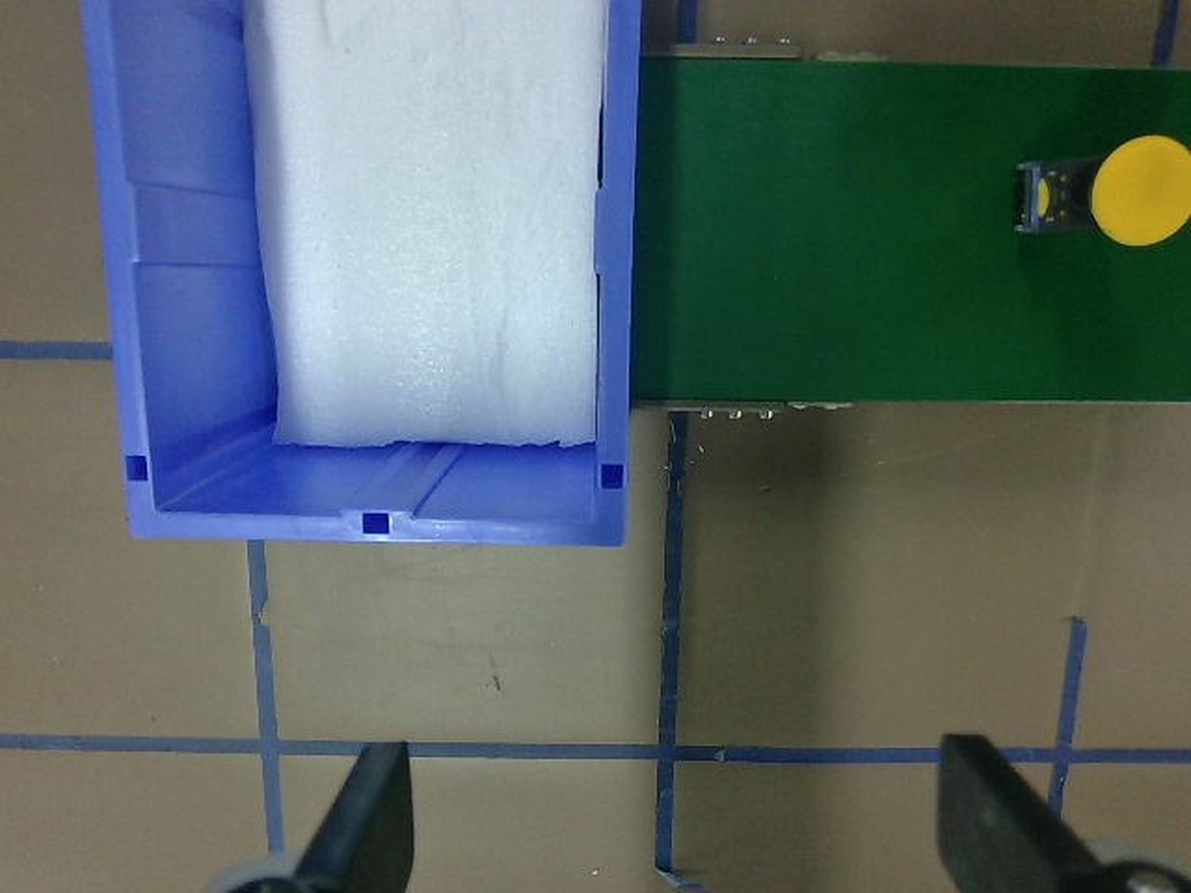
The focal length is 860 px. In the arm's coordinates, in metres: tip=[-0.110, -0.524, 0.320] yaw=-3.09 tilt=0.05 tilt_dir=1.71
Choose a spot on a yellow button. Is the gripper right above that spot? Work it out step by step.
Yellow button: at (1136, 192)
Spot straight below the gripper: (632, 513)
Offset right in the picture ≈ 0.183 m
Offset up in the picture ≈ 0.118 m
Picture right, in the arm's axes = (cos(yaw), sin(yaw)) = (cos(-3.09), sin(-3.09)) = (-0.999, -0.052)
Picture up, in the arm's axes = (-sin(yaw), cos(yaw)) = (0.052, -0.999)
Move = offset right * picture right + offset up * picture up = 0.183 * (-0.999, -0.052) + 0.118 * (0.052, -0.999) = (-0.177, -0.127) m
Goal = tip + move = (-0.110, -0.524) + (-0.177, -0.127) = (-0.287, -0.651) m
Length of the move = sqrt((-0.177)^2 + (-0.127)^2) = 0.218 m
Lined up (within 0.02 m)? 0.218 >= 0.02, so no
